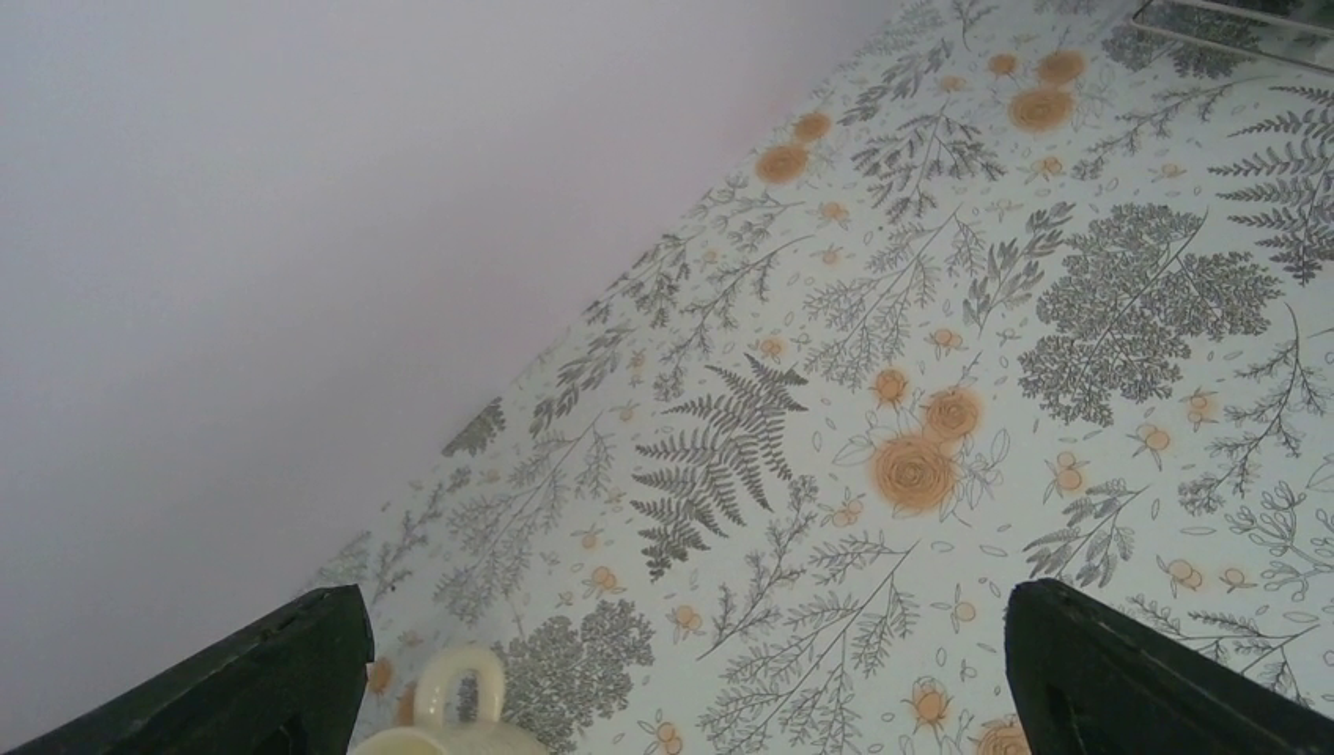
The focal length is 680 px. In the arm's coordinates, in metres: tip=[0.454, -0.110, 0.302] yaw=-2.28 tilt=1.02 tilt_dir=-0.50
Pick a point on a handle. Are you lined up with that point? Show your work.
Handle: pixel (464, 659)
Where the gripper would land if it went straight down: (880, 737)
Offset right in the image: about -0.237 m
Offset up in the image: about 0.046 m
Image right, in the arm's axes = (cos(yaw), sin(yaw)) = (cos(-2.28), sin(-2.28)) = (-0.651, -0.759)
Image up, in the arm's axes = (-sin(yaw), cos(yaw)) = (0.759, -0.651)
Move = offset right * image right + offset up * image up = -0.237 * (-0.651, -0.759) + 0.046 * (0.759, -0.651) = (0.189, 0.150) m
Goal = tip + move = (0.454, -0.110) + (0.189, 0.150) = (0.643, 0.040) m
Distance to move = sqrt(0.189^2 + 0.150^2) = 0.241 m
Lined up (within 0.02 m)? 0.241 >= 0.02, so no
